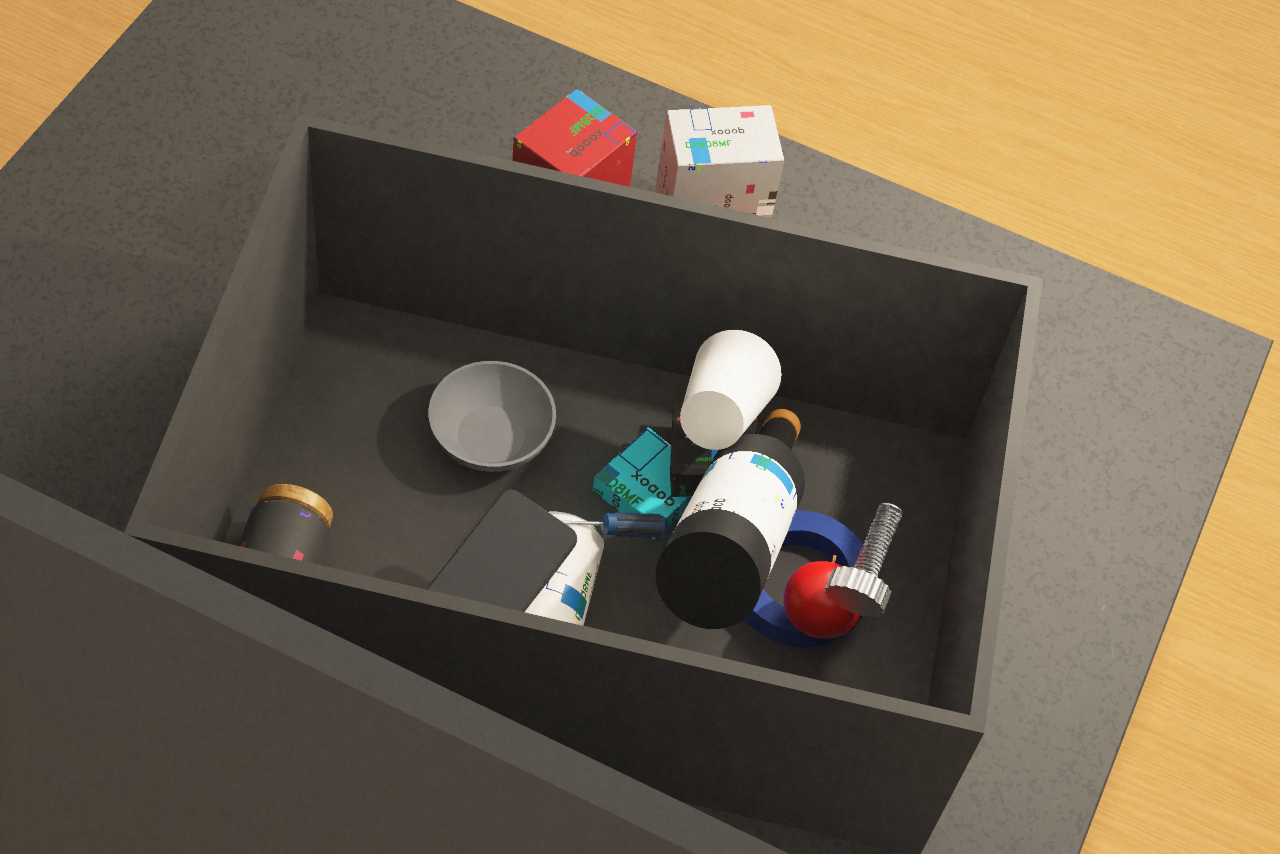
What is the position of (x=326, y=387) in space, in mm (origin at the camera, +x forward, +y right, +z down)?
(1757, -266, -34)

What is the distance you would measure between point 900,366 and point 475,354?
366 mm

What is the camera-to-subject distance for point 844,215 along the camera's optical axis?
6.291ft

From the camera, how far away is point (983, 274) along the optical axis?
1609 millimetres

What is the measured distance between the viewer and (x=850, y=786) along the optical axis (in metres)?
1.497

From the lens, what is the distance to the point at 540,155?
1655 millimetres

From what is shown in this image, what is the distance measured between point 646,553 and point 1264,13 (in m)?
1.936

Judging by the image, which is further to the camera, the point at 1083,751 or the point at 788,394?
the point at 788,394

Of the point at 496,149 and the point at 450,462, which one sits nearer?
the point at 450,462

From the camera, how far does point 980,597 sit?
58.10 inches

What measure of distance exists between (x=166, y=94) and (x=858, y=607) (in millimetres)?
832

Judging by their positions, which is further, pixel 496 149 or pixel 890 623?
pixel 496 149

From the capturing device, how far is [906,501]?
68.70 inches

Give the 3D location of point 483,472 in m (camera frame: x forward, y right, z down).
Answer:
(1.724, -0.131, 0.038)

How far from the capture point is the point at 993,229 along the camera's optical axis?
75.75 inches

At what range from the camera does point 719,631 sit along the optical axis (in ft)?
5.447

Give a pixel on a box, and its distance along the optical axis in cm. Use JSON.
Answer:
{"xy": [641, 479], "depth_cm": 170.5}

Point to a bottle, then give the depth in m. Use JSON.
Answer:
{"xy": [733, 527], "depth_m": 1.457}

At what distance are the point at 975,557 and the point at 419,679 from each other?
678 mm
